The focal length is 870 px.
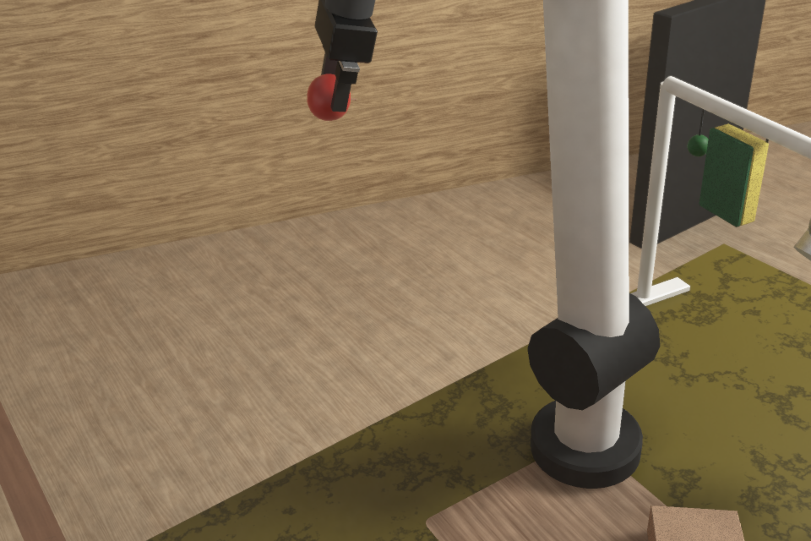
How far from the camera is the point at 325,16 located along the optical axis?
1.134 meters

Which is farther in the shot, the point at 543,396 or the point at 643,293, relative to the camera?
the point at 643,293

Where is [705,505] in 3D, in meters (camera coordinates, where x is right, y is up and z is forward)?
(0.351, -0.275, 1.012)

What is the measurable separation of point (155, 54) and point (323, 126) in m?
0.613

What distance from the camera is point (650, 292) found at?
1.345 metres

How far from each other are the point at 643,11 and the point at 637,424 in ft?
8.120

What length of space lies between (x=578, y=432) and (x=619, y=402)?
6.1 cm

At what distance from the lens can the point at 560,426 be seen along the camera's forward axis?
41.43 inches

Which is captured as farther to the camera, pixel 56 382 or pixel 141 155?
pixel 141 155

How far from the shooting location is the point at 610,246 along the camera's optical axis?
905 millimetres

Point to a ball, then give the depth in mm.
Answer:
(698, 145), 1137 mm

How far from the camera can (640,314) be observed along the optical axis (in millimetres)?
988

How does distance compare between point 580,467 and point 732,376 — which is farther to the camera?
point 732,376

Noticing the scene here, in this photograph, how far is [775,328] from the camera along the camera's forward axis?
128.8 centimetres

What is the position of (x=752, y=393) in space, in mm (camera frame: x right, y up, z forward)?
(468, -166, 1171)

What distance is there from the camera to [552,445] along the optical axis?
1057mm

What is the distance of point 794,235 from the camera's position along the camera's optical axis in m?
2.930

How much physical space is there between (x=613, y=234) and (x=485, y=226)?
2.190m
